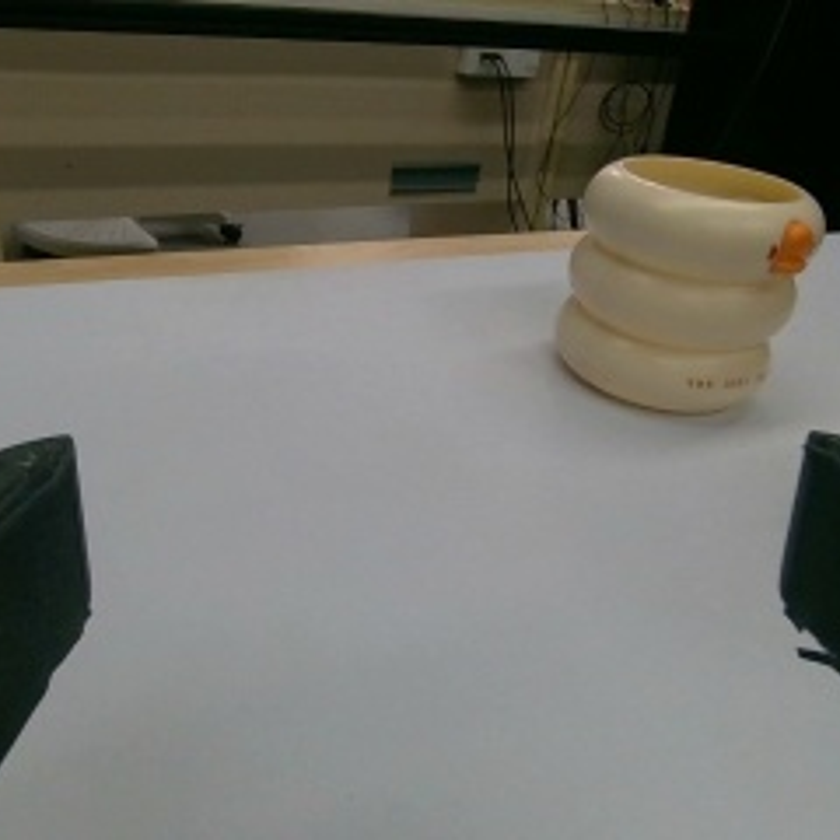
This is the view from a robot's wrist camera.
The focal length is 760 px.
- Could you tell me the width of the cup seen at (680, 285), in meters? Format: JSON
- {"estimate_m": 0.096}
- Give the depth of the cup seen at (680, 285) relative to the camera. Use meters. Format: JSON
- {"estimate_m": 0.321}
